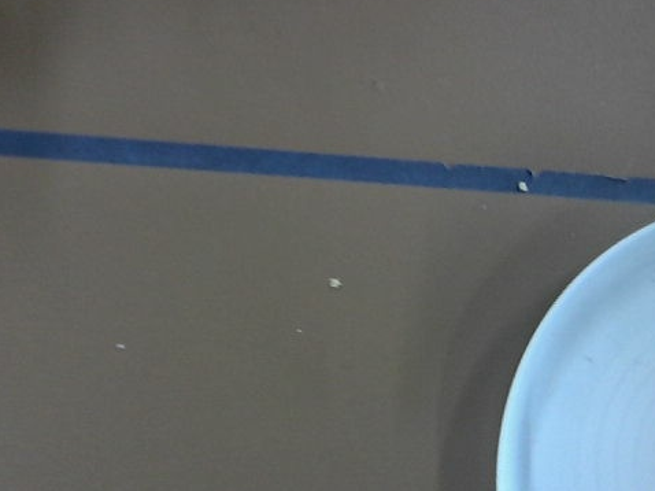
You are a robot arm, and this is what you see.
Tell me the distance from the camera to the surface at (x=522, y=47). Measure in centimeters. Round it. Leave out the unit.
24
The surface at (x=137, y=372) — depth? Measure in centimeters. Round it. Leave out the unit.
22
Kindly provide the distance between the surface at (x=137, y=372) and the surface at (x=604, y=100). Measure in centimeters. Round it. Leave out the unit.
20
